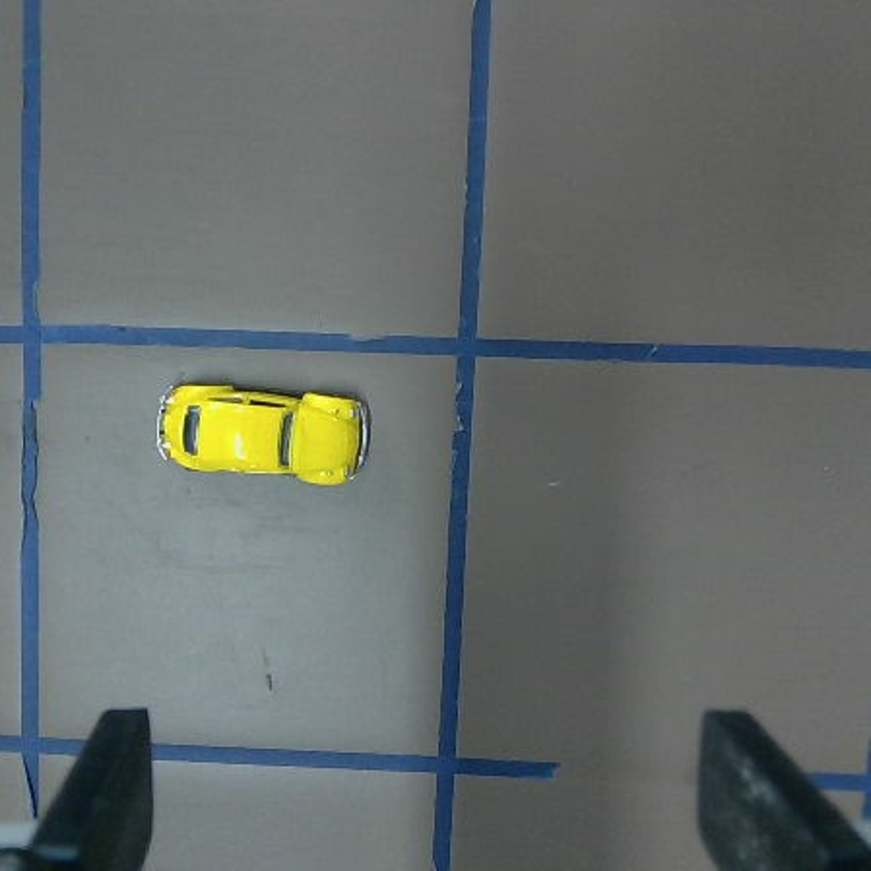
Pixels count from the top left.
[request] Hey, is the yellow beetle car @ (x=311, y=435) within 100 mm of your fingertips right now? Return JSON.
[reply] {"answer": false}
